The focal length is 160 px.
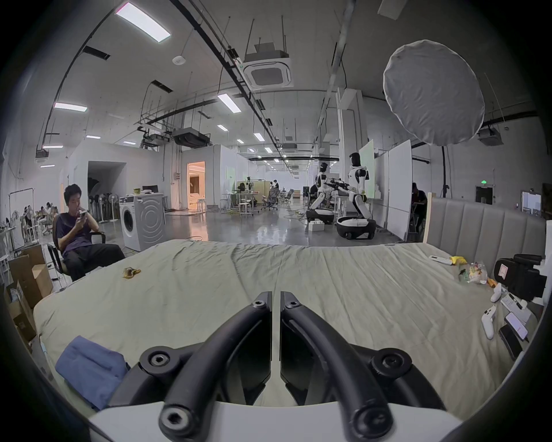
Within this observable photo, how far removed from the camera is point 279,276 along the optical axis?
636 mm

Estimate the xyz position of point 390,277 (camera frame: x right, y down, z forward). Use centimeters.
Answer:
(48.1, 23.6, 55.6)

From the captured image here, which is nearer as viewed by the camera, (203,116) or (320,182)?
(320,182)

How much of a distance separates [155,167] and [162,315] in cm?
841.6

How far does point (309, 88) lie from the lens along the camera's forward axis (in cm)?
480.7

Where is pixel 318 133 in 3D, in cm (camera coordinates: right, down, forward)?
(206.9, -430.5, 710.0)

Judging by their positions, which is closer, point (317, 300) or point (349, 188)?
point (317, 300)

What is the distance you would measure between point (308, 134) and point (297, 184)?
2.78m

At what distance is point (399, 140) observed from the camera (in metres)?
5.28

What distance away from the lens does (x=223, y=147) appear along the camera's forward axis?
659.8 cm

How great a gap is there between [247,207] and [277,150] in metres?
3.51

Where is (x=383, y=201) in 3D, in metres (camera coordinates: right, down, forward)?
(2.481, -0.460, 3.241)

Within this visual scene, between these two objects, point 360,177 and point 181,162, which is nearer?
point 360,177

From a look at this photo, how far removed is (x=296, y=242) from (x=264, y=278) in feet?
7.35

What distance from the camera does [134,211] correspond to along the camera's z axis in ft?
5.70

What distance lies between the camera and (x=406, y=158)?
206.5 cm

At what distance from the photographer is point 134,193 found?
5.783ft

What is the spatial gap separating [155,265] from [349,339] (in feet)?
2.79

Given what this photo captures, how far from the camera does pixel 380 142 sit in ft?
18.01

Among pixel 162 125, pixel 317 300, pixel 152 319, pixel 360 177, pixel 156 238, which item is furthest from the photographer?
pixel 162 125

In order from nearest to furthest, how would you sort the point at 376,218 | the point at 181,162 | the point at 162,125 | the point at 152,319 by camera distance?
the point at 152,319 < the point at 376,218 < the point at 162,125 < the point at 181,162

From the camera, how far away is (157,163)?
619.0 cm

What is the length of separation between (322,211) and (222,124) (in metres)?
6.40
